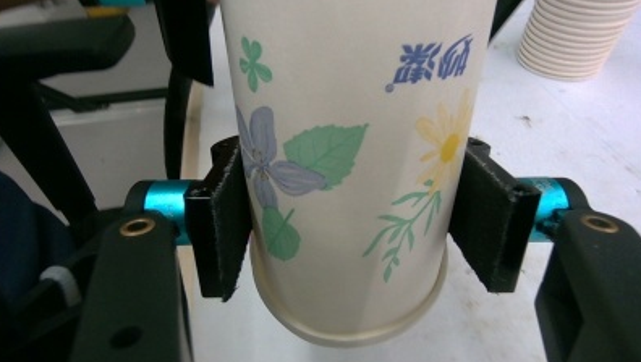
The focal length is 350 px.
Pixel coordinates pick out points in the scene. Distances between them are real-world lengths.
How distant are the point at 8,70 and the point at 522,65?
0.489m

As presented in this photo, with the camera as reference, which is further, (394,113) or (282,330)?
(282,330)

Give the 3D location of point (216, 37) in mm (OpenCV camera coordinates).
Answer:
(-119, -163, 397)

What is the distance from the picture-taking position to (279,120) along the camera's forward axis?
70 mm

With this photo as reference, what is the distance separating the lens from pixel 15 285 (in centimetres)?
24.1

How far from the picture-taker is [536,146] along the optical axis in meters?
0.258

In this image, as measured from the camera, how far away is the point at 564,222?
71mm

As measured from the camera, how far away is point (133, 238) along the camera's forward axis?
0.217ft

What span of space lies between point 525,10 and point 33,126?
587mm

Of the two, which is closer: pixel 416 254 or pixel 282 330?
pixel 416 254

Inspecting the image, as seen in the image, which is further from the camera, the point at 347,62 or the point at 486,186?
the point at 486,186

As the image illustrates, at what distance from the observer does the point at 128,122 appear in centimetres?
145.7

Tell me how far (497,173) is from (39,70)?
1.364ft

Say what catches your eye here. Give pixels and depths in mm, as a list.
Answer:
- inverted paper cup [348,131]: 68 mm

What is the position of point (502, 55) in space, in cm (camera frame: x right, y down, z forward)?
(17.9, -12.3, 34.4)

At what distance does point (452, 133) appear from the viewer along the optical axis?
0.075m

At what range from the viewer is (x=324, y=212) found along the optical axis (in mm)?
78

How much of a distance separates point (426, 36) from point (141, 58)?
2043mm
